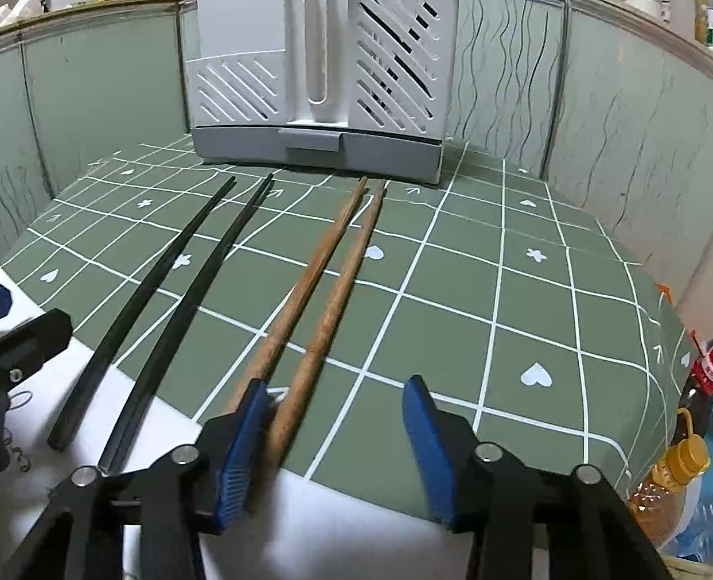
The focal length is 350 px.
pixel 469,31 camera depth = 19 inches.
depth to pixel 493,412 = 5 inches.
depth excess of pixel 263,157 over pixel 366,250 = 4 inches.
